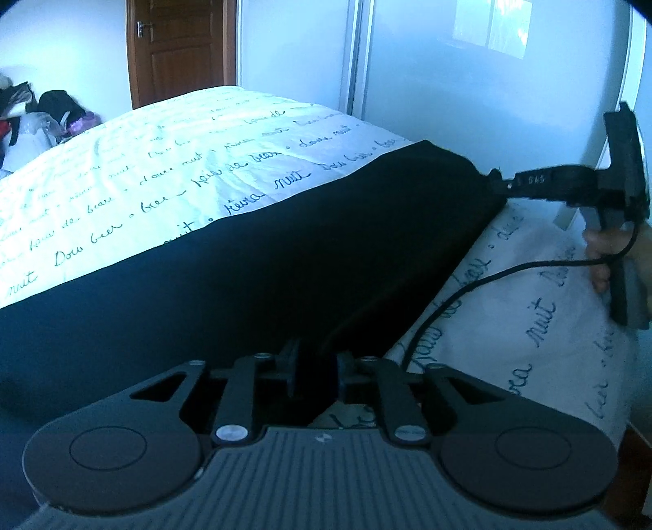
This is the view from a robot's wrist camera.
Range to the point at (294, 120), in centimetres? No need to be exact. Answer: Approx. 44 centimetres
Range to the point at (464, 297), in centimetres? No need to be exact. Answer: Approx. 20 centimetres
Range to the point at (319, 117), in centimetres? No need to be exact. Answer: Approx. 45 centimetres
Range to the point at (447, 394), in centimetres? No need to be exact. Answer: Approx. 7 centimetres
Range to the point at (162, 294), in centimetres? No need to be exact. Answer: Approx. 19 centimetres
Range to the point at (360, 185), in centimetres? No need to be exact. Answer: Approx. 29 centimetres
